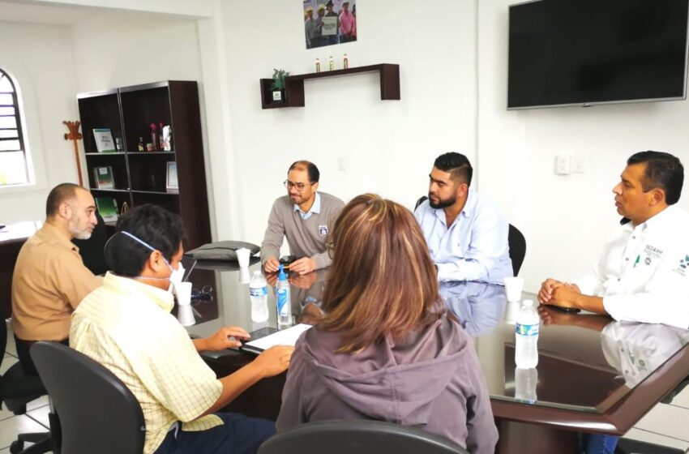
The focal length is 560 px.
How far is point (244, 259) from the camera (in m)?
2.832
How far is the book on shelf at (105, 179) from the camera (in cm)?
628.9
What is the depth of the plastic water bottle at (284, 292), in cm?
198.0
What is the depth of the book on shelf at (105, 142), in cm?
612.3
